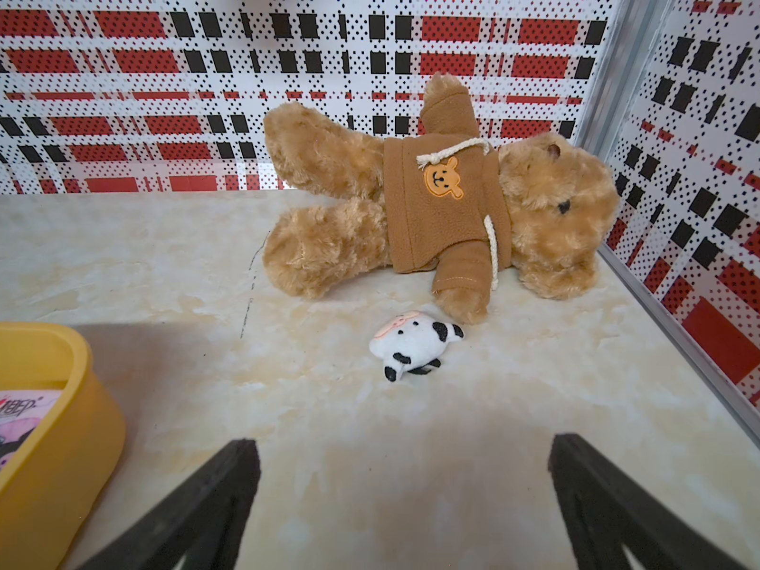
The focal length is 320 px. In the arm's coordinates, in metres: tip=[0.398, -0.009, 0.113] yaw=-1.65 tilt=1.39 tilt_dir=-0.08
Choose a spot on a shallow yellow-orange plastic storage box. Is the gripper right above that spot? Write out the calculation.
Shallow yellow-orange plastic storage box: pixel (19, 527)
Spot straight below the gripper: below the image
Offset right in the image ≈ -0.152 m
Offset up in the image ≈ 0.000 m
Image right, in the arm's axes = (cos(yaw), sin(yaw)) = (cos(-1.65), sin(-1.65)) = (-0.079, -0.997)
Image up, in the arm's axes = (-sin(yaw), cos(yaw)) = (0.997, -0.079)
Move = offset right * image right + offset up * image up = -0.152 * (-0.079, -0.997) + 0.000 * (0.997, -0.079) = (0.012, 0.152) m
New position = tip + move = (0.398, -0.009) + (0.012, 0.152) = (0.410, 0.143) m
Length of the move = sqrt(0.012^2 + 0.152^2) = 0.152 m
Lined up (within 0.02 m)? 0.152 >= 0.02, so no
